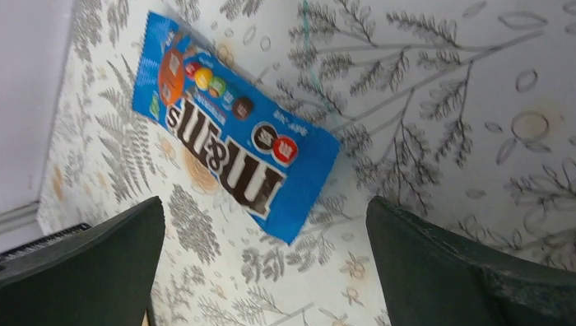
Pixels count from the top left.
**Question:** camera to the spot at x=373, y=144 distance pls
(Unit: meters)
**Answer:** 0.146 meters.

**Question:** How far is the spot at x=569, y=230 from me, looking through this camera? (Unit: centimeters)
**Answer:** 11.2 centimeters or so.

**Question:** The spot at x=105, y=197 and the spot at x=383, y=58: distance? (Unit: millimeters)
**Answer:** Around 336 millimeters, point to point.

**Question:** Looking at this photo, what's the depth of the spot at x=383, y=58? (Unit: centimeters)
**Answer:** 13.4 centimeters or so.

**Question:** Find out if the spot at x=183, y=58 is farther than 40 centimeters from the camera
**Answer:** nope

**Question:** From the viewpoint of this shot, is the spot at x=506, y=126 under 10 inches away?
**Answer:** yep

